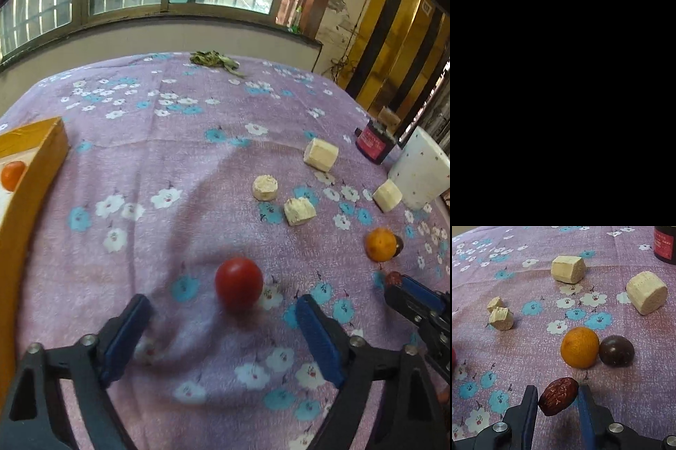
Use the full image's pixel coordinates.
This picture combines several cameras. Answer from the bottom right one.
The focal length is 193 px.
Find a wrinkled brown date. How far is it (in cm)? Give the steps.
Position in the image: (559, 396)
Edge pixels: (550, 382), (567, 407)
Span in the image = sqrt((567 - 550)^2 + (407 - 382)^2) = 30 px
Physical span ≈ 2.0 cm
Distance = focal length * physical span / span in the image = 193 * 2.0 / 30 = 12.9 cm
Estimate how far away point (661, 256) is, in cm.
21.4
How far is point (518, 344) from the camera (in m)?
0.19
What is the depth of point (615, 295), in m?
0.20
